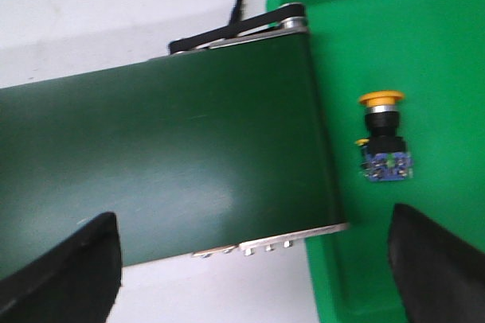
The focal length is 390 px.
[request] how far is the green tray seen at (415, 21) off the gripper centerline, left or right? A rough figure will do. Tell me briefly.
[reply] From here, 6 in right.
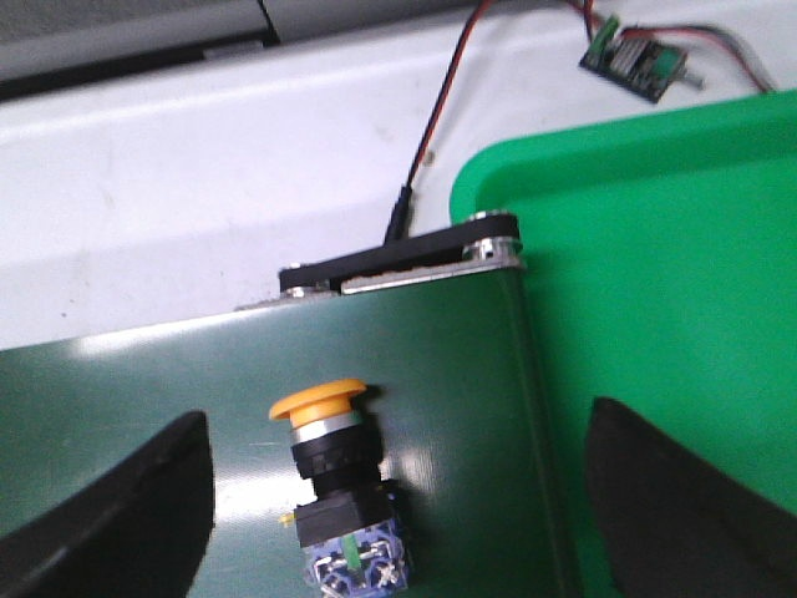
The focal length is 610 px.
[request] how far is the green tray seen at (660, 218) off the gripper centerline, left or right? A rough figure will do. Tell me briefly.
[reply] From here, 5 in right.
